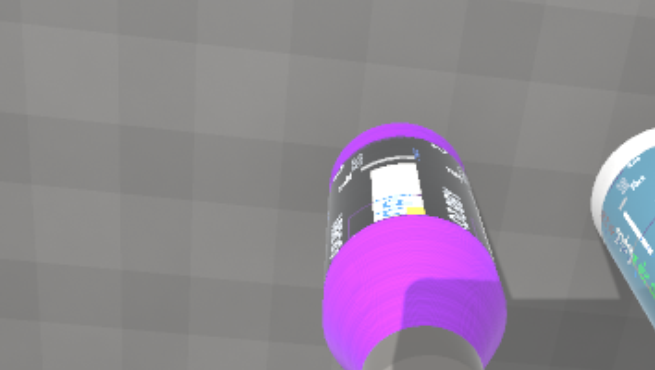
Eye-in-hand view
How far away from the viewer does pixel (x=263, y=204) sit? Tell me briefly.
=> The depth of pixel (x=263, y=204) is 13.1 inches.
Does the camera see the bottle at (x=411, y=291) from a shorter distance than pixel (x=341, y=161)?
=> Yes.
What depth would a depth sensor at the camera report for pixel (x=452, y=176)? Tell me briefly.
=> Looking through the camera, pixel (x=452, y=176) is about 11.2 inches away.
